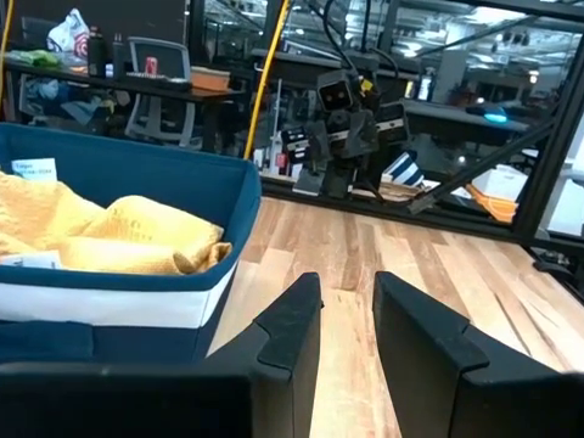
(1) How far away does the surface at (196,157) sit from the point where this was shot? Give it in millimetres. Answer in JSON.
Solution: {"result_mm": 461}
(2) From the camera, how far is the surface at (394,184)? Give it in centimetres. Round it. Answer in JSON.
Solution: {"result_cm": 84}
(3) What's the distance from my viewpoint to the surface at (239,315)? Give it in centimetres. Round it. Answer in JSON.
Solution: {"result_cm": 39}
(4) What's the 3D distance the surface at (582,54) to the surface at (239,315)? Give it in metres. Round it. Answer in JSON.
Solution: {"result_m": 0.68}
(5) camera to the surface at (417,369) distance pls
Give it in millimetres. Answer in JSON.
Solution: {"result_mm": 71}
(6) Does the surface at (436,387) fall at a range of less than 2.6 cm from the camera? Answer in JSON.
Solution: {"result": false}
